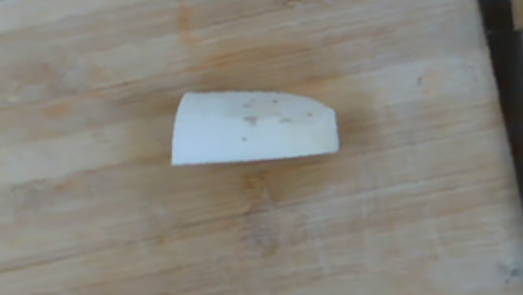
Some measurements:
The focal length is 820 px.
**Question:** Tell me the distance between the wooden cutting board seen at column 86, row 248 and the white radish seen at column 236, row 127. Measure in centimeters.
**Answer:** 11.5

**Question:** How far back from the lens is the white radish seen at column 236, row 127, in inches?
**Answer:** 15.8

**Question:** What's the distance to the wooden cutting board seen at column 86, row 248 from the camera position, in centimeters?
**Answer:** 44.4

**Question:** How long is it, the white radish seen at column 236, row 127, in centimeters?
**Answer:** 7.9

